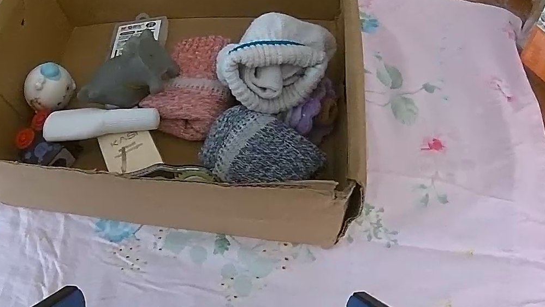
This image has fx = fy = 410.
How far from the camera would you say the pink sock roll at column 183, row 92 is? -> ~12 inches
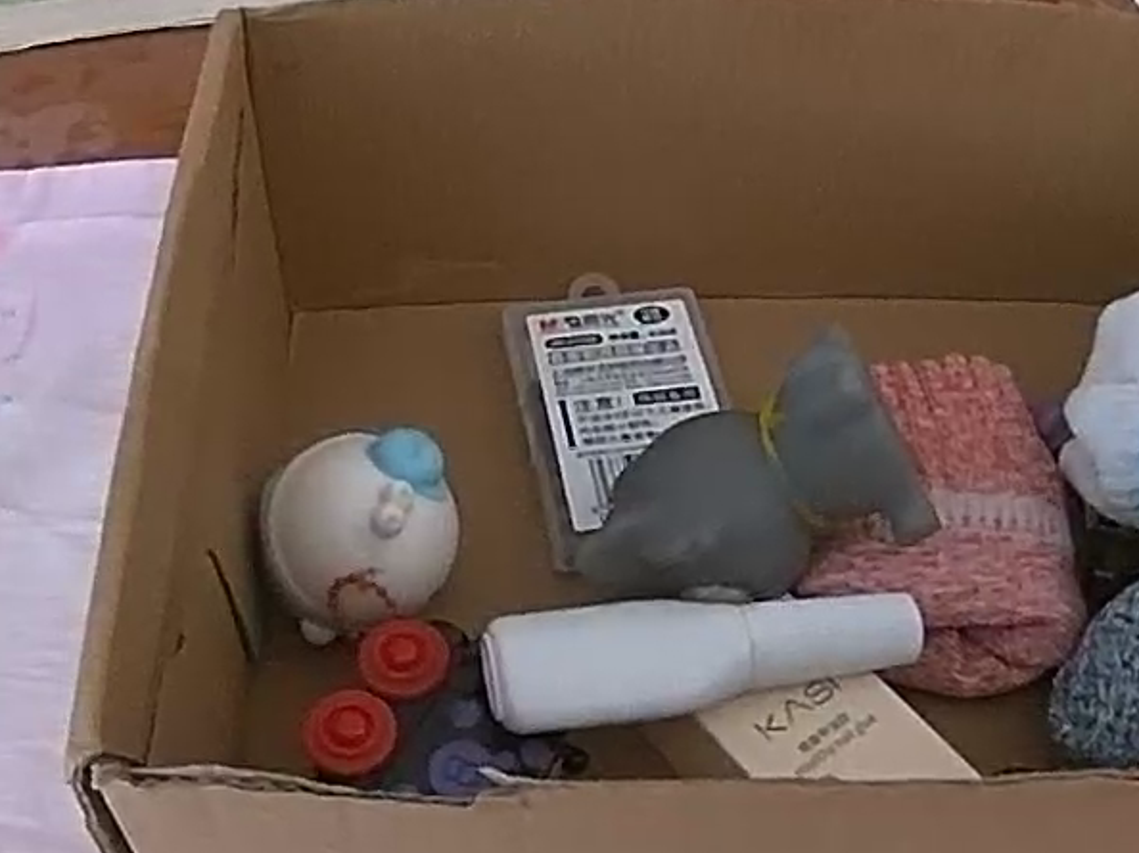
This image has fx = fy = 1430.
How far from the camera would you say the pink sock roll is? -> ~13 inches
